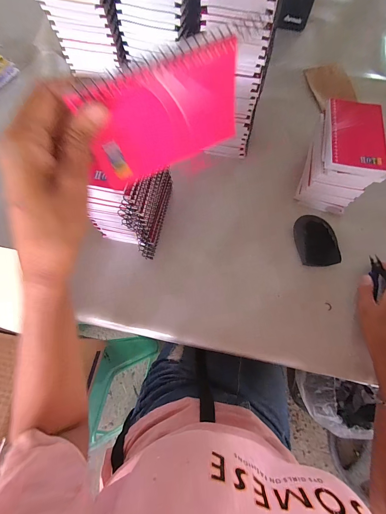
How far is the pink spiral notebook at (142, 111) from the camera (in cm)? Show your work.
Opposite edges: (69, 110), (236, 37)
Actual size ~ 15.0 cm
Size in pixels = sqrt((236 - 69)**2 + (110 - 37)**2) = 182 px
Focal length ~ 250 px
Depth = focal length * actual size / size in pixels = 250 * 15.0 / 182 = 20.6 cm
